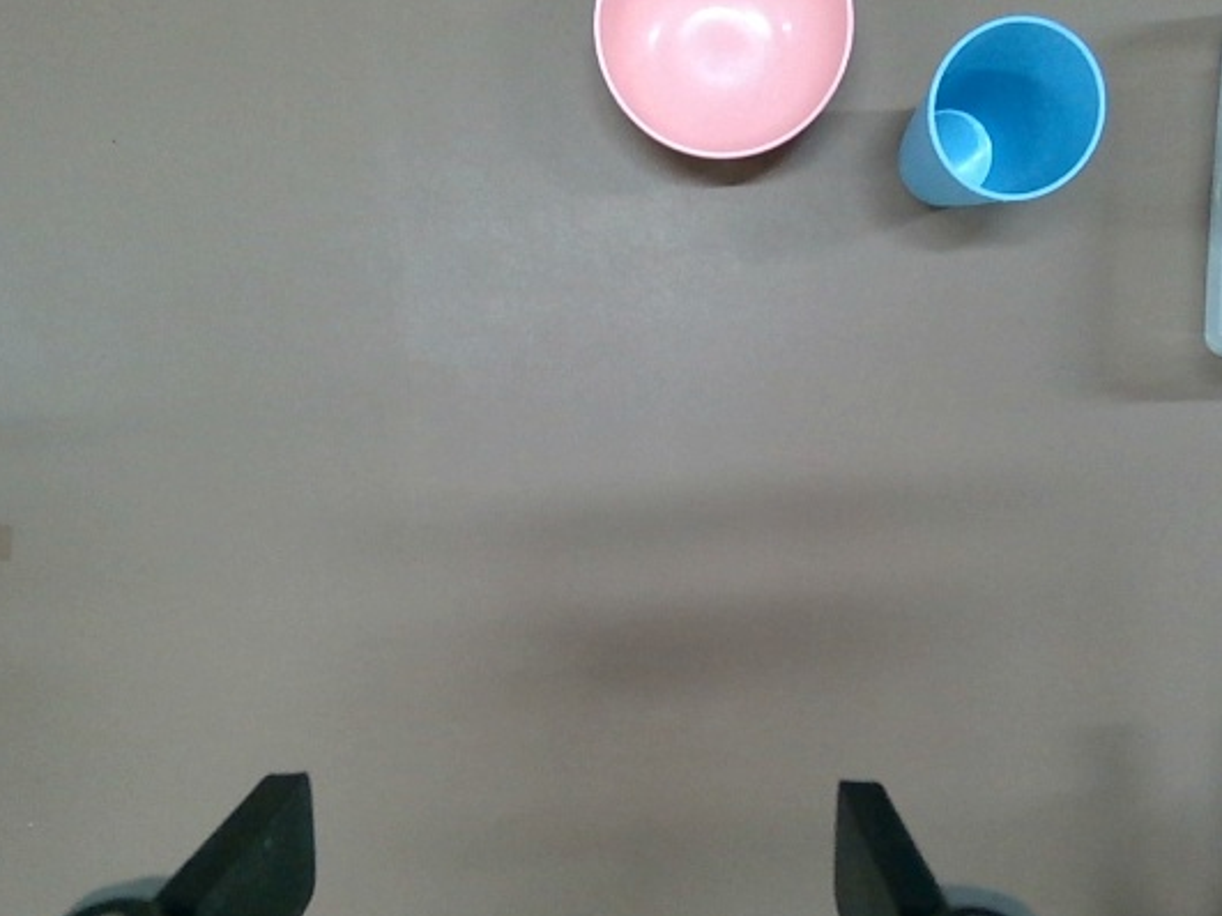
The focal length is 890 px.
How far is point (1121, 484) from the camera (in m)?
0.55
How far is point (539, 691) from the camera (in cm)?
56.8
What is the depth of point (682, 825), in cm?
57.9
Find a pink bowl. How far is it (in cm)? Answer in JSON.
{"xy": [723, 17], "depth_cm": 50.0}
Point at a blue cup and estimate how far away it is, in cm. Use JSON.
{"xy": [1006, 125], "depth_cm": 49.4}
